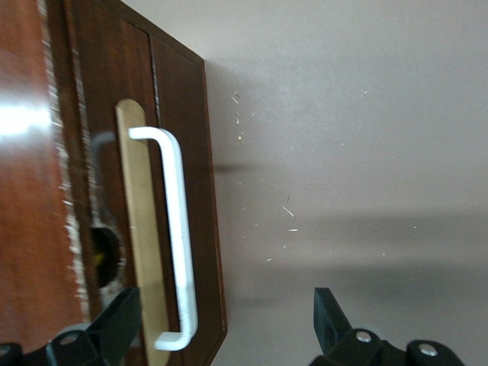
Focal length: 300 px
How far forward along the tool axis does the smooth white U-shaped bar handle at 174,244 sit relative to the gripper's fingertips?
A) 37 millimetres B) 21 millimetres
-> A
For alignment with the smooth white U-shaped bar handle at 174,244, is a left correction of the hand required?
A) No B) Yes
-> B
